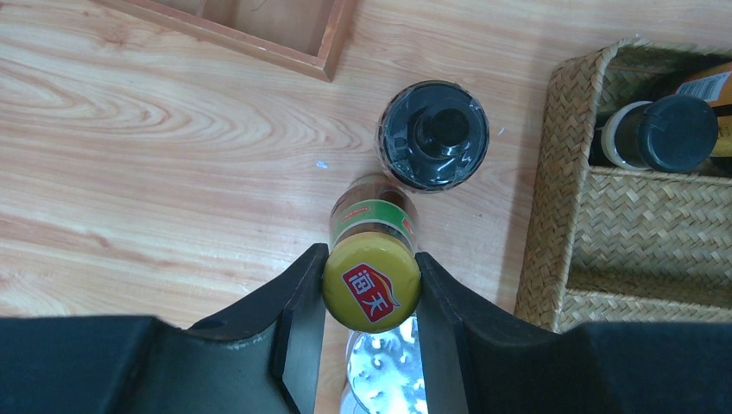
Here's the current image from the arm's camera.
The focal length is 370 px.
would the black-lidded jar at <433, 124> be more than 10cm across
Nope.
Can you measure the black-lidded jar at <433, 124> to the yellow-capped jar at <372, 269> in cm? Roughly is fine. Number only.
8
Estimate the distance between the camera and the yellow-capped jar at <372, 269>. In cm, please. Roughly is fine. Number only.
12
